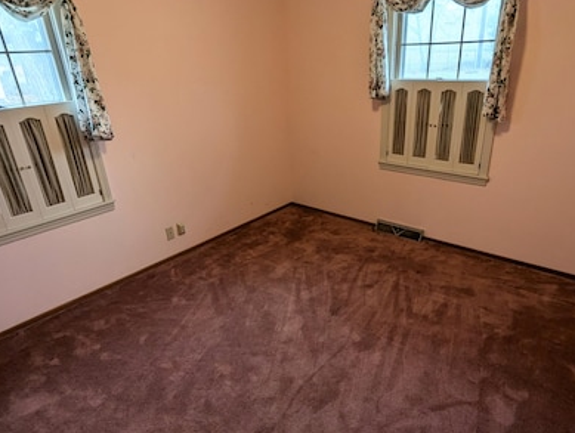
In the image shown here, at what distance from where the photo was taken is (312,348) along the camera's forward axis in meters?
2.34

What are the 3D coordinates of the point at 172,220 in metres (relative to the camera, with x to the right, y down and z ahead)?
(-1.01, 0.04, 3.45)

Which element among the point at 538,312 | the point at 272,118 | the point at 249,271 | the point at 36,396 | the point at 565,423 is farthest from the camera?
the point at 272,118

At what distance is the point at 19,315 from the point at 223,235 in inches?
70.2

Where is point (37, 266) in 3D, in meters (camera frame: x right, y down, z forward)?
(-1.71, 0.35, 2.70)

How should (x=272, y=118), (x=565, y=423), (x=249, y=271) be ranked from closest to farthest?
(x=565, y=423) → (x=249, y=271) → (x=272, y=118)

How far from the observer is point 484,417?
1811mm

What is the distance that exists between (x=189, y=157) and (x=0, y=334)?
1.87 metres

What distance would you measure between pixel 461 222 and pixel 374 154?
1009 millimetres

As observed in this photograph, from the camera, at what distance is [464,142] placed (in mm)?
3087

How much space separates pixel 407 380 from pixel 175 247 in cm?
230

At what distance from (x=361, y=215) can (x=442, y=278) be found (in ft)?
4.12

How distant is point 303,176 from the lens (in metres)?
4.41

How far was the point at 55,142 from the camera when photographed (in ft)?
8.63

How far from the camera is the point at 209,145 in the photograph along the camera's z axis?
11.8 ft

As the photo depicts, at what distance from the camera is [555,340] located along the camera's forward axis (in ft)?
7.39

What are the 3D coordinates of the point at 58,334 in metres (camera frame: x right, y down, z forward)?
(-1.51, 0.79, 2.59)

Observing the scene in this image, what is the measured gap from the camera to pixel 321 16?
11.9ft

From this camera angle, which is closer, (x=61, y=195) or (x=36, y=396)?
(x=36, y=396)

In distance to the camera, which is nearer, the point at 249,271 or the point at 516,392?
the point at 516,392

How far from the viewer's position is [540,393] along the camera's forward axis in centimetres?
191

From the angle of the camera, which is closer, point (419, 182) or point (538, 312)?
point (538, 312)

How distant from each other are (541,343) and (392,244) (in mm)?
1520
